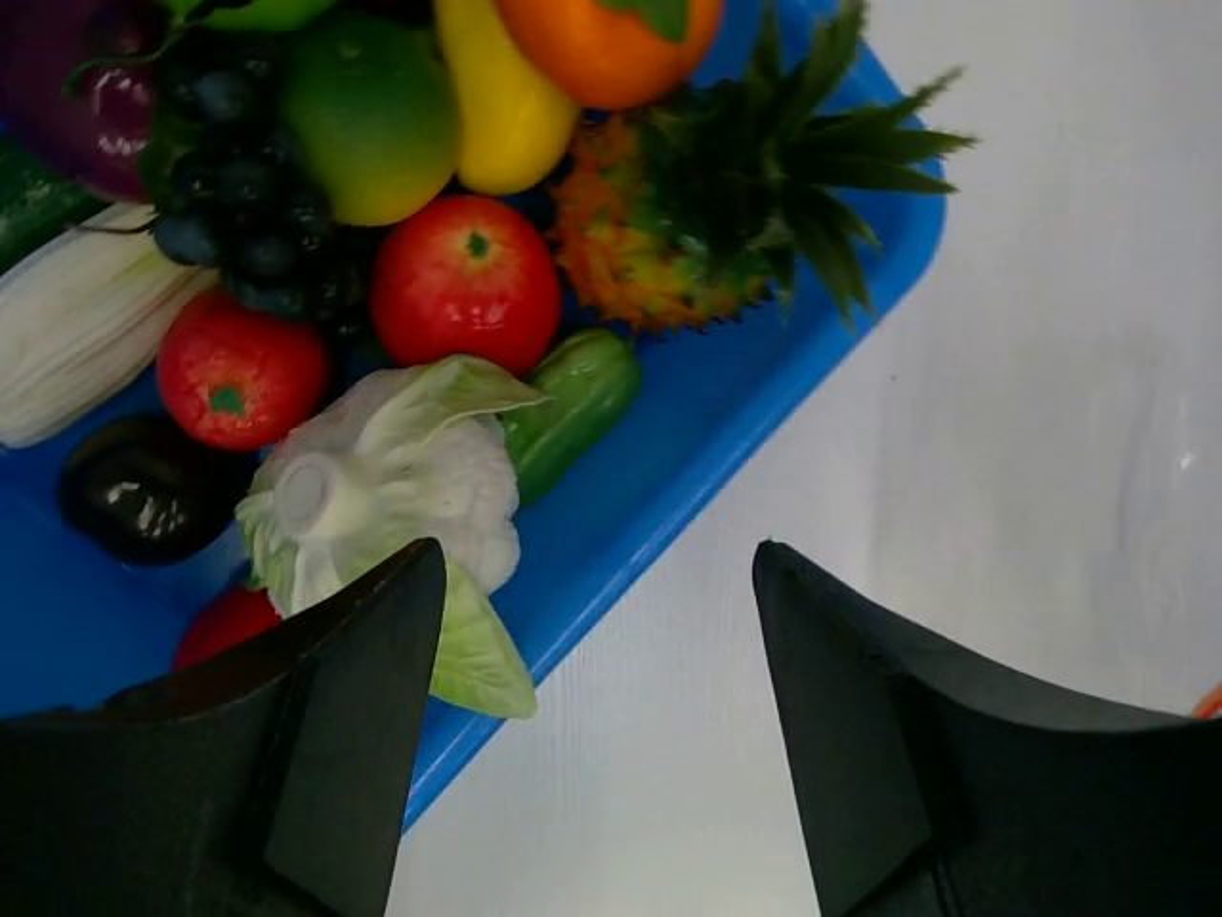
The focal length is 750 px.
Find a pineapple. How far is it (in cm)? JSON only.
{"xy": [694, 195], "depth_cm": 26.1}
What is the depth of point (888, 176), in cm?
21.9
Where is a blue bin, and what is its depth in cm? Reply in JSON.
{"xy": [90, 625], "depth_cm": 30.0}
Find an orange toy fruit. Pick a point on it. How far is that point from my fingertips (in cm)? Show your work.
Where the fingertips would meet: pixel (604, 562), depth ≈ 14.9 cm
Orange toy fruit: pixel (600, 52), depth ≈ 24.0 cm
Ahead = object depth − fingertip depth = 24.0 − 14.9 = 9.1 cm
Right of the fingertips ≈ -0.2 cm
Down from the fingertips ≈ -15.3 cm
Straight-line distance = √(ahead² + right² + down²) = √(9.1² + (-0.2)² + (-15.3)²) = 17.8 cm
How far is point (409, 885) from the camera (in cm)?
38.6
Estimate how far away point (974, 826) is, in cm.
6.4
